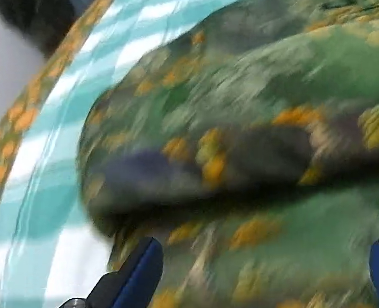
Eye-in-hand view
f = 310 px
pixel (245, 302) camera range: 13.4 cm
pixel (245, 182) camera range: 17.4 cm
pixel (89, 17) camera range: 86.4 cm
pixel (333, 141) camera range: 15.3 cm
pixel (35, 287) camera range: 25.5 cm
